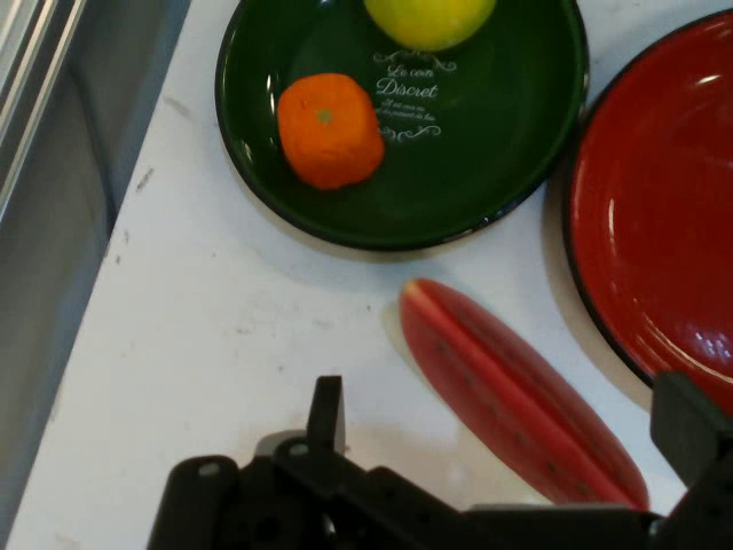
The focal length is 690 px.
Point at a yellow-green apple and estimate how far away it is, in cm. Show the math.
Location: (428, 17)
Edges: (377, 26), (482, 26)
Size in the image = 482 - 377 = 105 px
Physical size ≈ 6.2 cm
Distance = focal length · physical size / size in the image = 690 · 6.2 / 105 = 40.7 cm
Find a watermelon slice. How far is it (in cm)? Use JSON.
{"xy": [517, 401], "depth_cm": 32.6}
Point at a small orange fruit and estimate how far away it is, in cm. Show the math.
Location: (330, 130)
Edges: (311, 76), (346, 186)
Size in the image = √((346 - 311)² + (186 - 76)²) = 115 px
Physical size ≈ 6.7 cm
Distance = focal length · physical size / size in the image = 690 · 6.7 / 115 = 40.2 cm
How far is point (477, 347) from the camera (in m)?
0.333
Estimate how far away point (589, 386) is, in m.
0.391
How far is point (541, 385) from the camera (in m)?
0.339
